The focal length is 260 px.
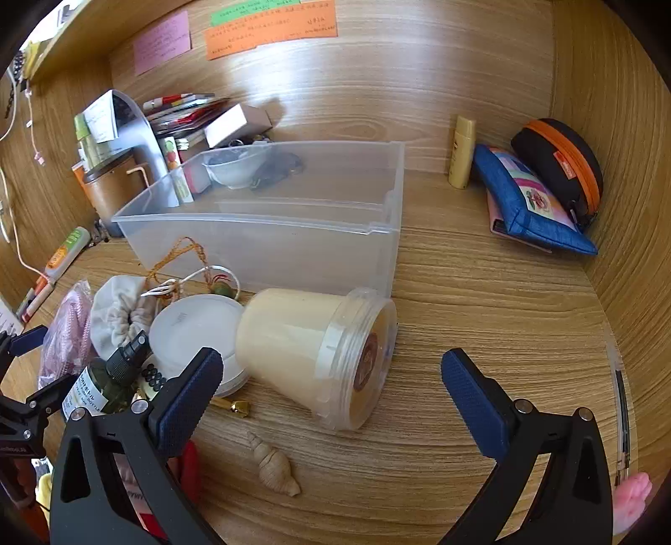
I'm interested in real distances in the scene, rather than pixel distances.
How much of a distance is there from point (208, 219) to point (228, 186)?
204 millimetres

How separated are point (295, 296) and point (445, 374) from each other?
7.8 centimetres

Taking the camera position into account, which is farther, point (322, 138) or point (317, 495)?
point (322, 138)

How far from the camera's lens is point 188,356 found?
13.1cm

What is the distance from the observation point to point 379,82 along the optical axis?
27.7 centimetres

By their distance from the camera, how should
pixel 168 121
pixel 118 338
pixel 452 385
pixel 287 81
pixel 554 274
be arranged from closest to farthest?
pixel 452 385
pixel 118 338
pixel 554 274
pixel 168 121
pixel 287 81

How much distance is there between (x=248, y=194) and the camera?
0.33 metres

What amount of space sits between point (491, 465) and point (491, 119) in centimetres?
40.0

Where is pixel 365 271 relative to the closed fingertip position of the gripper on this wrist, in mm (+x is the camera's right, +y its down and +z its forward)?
(19, -41, 21)

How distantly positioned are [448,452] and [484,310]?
0.366 ft

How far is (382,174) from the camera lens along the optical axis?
260mm

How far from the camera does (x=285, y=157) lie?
0.884 ft

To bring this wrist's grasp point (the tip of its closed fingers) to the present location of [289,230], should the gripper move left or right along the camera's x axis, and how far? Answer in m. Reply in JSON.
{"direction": "left", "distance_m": 0.024}

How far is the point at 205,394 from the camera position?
0.274ft

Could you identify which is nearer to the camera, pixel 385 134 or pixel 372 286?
pixel 372 286

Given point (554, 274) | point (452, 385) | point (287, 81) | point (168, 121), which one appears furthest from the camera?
point (287, 81)

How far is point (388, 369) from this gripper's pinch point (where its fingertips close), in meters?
0.04

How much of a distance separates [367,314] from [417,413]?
0.08 meters

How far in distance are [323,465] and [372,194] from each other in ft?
0.86

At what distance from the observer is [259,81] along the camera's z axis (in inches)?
11.73

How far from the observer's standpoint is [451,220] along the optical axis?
0.26m

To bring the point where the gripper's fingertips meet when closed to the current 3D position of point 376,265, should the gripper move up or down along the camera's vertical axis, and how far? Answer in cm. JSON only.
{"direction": "up", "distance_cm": 4.4}

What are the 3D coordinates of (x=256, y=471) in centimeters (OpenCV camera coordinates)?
(-4.0, 10.4, 10.8)

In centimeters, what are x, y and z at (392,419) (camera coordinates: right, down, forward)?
(3.4, 7.9, 12.7)

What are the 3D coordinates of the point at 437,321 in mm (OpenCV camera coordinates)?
(76, 30, 172)

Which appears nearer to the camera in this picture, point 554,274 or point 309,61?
point 554,274

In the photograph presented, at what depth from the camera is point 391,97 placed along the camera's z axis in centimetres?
28.9
